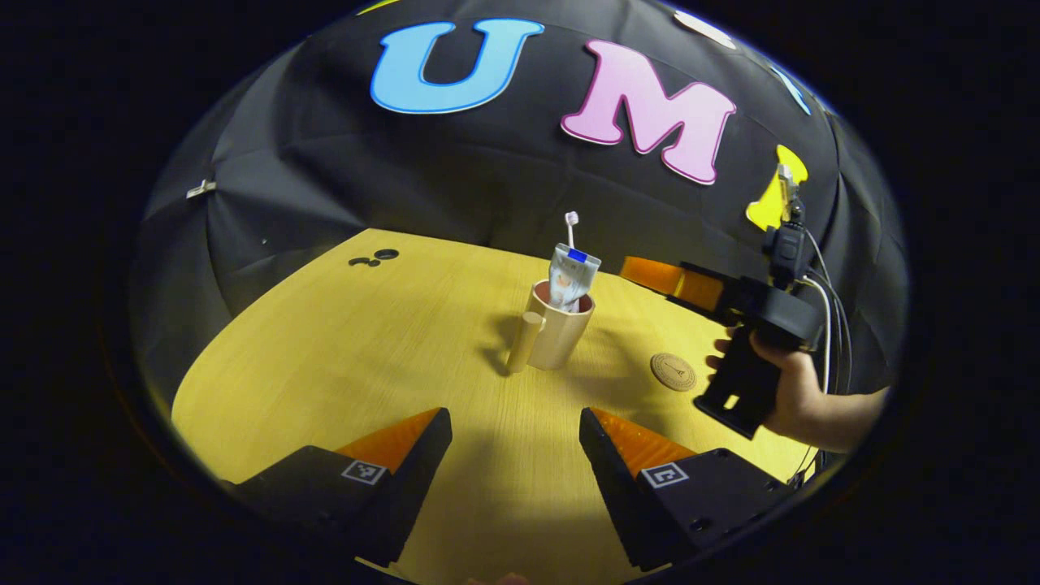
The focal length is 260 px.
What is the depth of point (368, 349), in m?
0.280
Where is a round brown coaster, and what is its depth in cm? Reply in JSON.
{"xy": [672, 371], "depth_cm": 35.1}
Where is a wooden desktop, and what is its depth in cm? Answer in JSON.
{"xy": [366, 357], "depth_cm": 26.9}
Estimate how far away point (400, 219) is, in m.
0.553
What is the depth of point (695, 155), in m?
0.355
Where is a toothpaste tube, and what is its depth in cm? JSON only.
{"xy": [571, 278], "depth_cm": 26.6}
